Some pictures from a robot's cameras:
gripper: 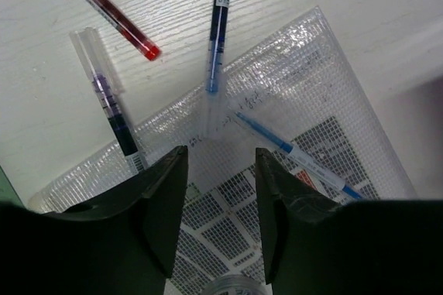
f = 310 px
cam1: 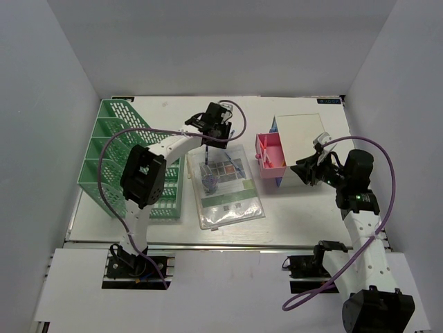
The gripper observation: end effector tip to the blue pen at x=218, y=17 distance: 3.5 inches
